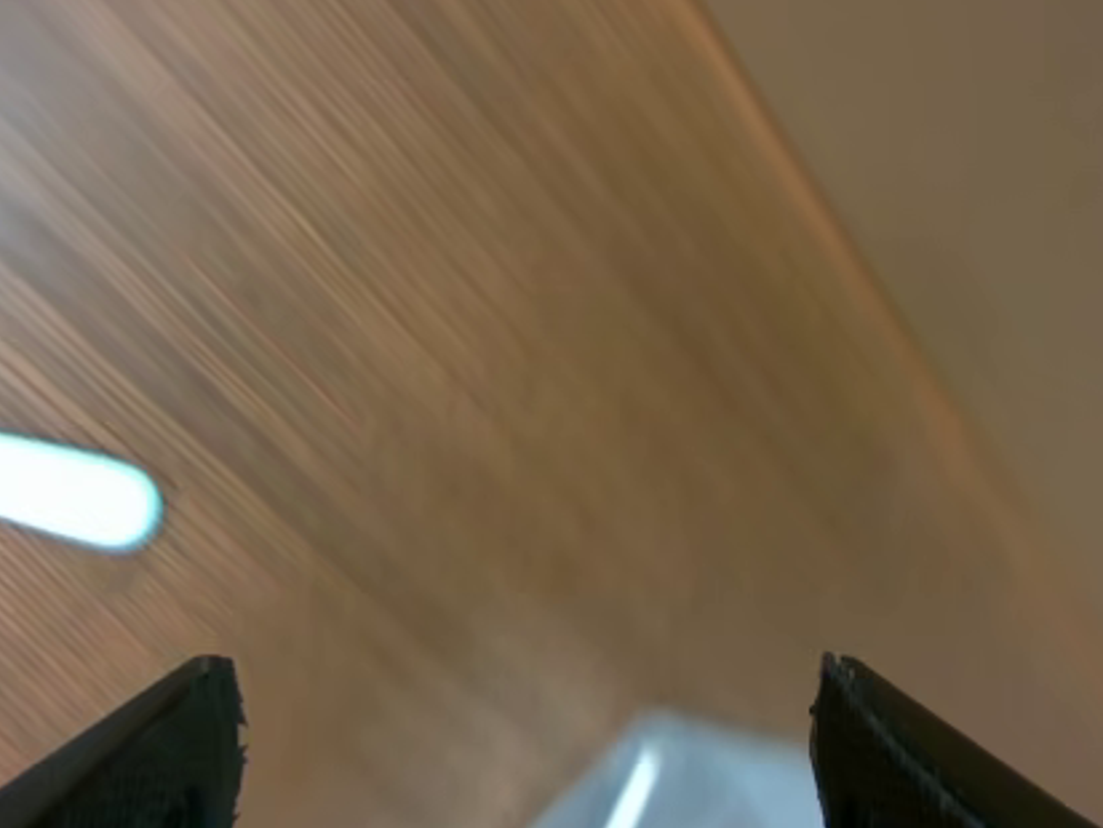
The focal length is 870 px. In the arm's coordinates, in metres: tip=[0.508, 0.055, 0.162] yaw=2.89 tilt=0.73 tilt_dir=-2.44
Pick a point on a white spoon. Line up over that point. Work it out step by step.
White spoon: at (78, 495)
Where the gripper would land: (250, 574)
Offset right in the picture ≈ -0.045 m
Offset up in the picture ≈ 0.022 m
Picture right, in the arm's axes = (cos(yaw), sin(yaw)) = (cos(2.89), sin(2.89)) = (-0.969, 0.249)
Picture up, in the arm's axes = (-sin(yaw), cos(yaw)) = (-0.249, -0.969)
Move = offset right * picture right + offset up * picture up = -0.045 * (-0.969, 0.249) + 0.022 * (-0.249, -0.969) = (0.038, -0.033) m
Goal = tip + move = (0.508, 0.055) + (0.038, -0.033) = (0.546, 0.022) m
Length of the move = sqrt(0.038^2 + (-0.033)^2) = 0.050 m
Already lined up (within 0.02 m)? 0.050 >= 0.02, so no
